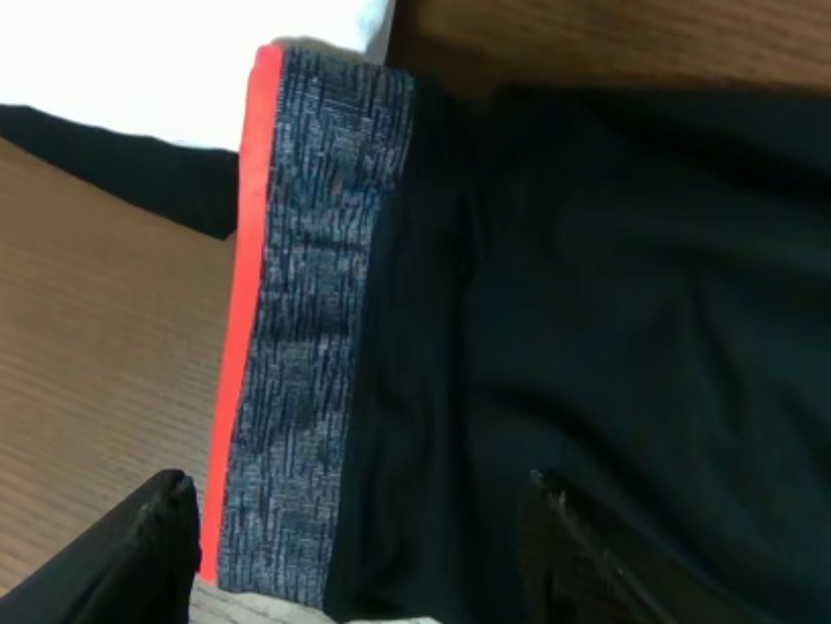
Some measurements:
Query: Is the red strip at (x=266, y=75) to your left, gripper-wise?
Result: Yes
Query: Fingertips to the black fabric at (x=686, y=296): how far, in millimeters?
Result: 182 millimeters
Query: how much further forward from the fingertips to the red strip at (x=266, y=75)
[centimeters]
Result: 11.4 centimeters
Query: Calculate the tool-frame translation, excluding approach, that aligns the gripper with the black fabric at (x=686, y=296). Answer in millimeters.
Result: 116 millimeters to the right, then 38 millimeters down
